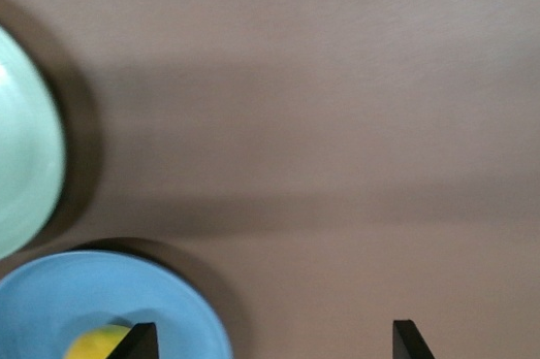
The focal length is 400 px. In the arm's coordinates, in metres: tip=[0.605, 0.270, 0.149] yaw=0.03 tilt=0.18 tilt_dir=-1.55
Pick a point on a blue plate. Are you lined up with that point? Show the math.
Blue plate: pixel (63, 295)
Going straight down, the gripper lands at: (287, 202)
Error right in the image ~ -0.179 m
Error up in the image ~ -0.074 m
Image right, in the arm's axes = (cos(yaw), sin(yaw)) = (cos(0.03), sin(0.03)) = (1.000, 0.030)
Image up, in the arm's axes = (-sin(yaw), cos(yaw)) = (-0.030, 1.000)
Move = error right * image right + error up * image up = -0.179 * (1.000, 0.030) + (-0.074) * (-0.030, 1.000) = (-0.177, -0.079) m
Goal = tip + move = (0.605, 0.270) + (-0.177, -0.079) = (0.428, 0.191) m
Length of the move = sqrt((-0.177)**2 + (-0.079)**2) = 0.194 m
Lined up (within 0.02 m)? 0.194 >= 0.02, so no
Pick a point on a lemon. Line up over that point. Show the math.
Lemon: pixel (90, 349)
Going straight down, the gripper lands at: (287, 202)
Error right in the image ~ -0.148 m
Error up in the image ~ -0.102 m
Image right, in the arm's axes = (cos(yaw), sin(yaw)) = (cos(0.03), sin(0.03)) = (1.000, 0.030)
Image up, in the arm's axes = (-sin(yaw), cos(yaw)) = (-0.030, 1.000)
Move = error right * image right + error up * image up = -0.148 * (1.000, 0.030) + (-0.102) * (-0.030, 1.000) = (-0.145, -0.106) m
Goal = tip + move = (0.605, 0.270) + (-0.145, -0.106) = (0.460, 0.164) m
Length of the move = sqrt((-0.145)**2 + (-0.106)**2) = 0.180 m
Lined up already (within 0.02 m)? 0.180 >= 0.02, so no
